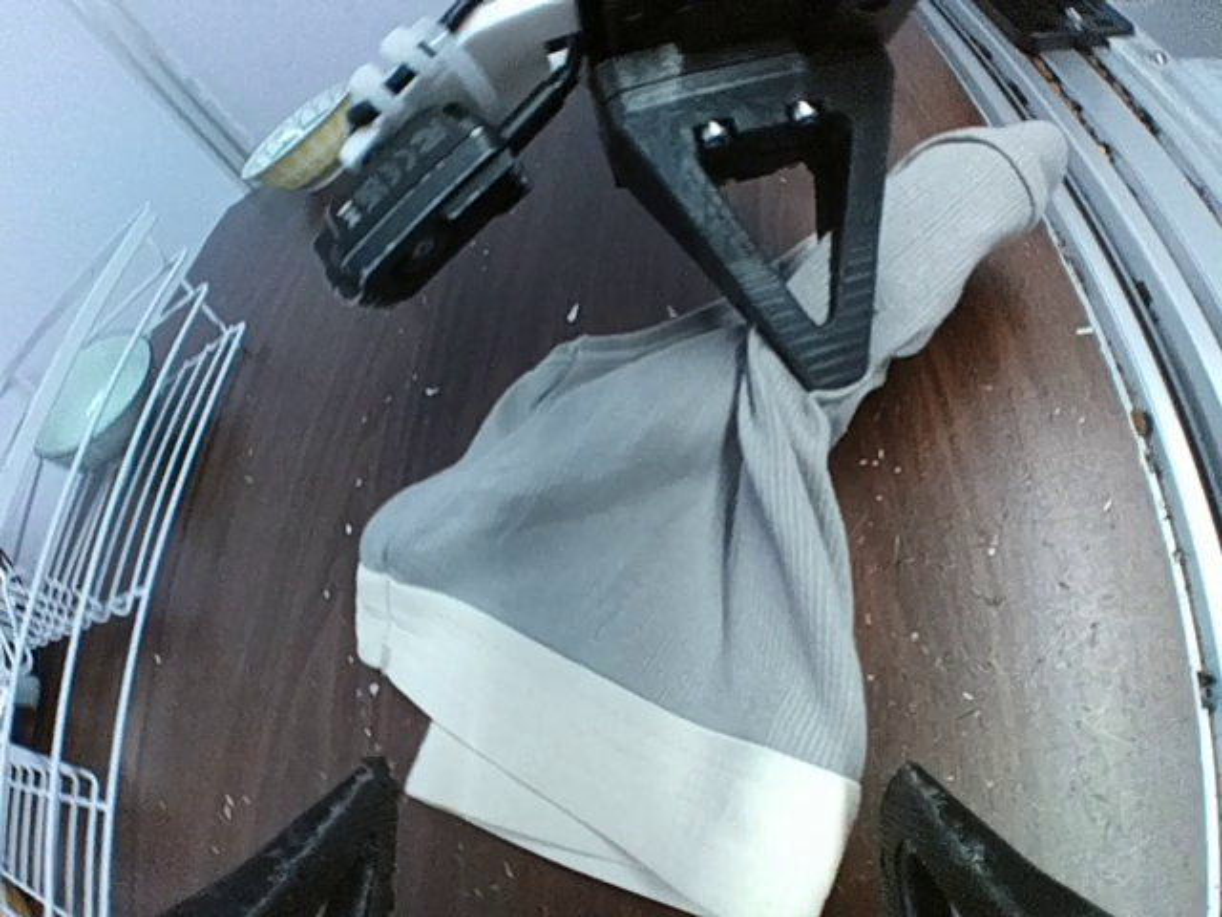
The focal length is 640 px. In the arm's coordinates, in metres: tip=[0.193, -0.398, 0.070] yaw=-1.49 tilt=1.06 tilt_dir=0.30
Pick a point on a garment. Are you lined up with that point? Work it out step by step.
Garment: pixel (608, 602)
Spot straight below the gripper: (722, 817)
Error right in the picture ≈ -0.029 m
Error up in the picture ≈ 0.060 m
Picture right, in the arm's axes = (cos(yaw), sin(yaw)) = (cos(-1.49), sin(-1.49)) = (0.081, -0.997)
Picture up, in the arm's axes = (-sin(yaw), cos(yaw)) = (0.997, 0.081)
Move = error right × picture right + error up × picture up = -0.029 × (0.081, -0.997) + 0.060 × (0.997, 0.081) = (0.057, 0.034) m
Goal = tip + move = (0.193, -0.398) + (0.057, 0.034) = (0.250, -0.364) m
Length of the move = √(0.057² + 0.034²) = 0.066 m
Lined up (within 0.02 m)? 0.066 ≥ 0.02, so no
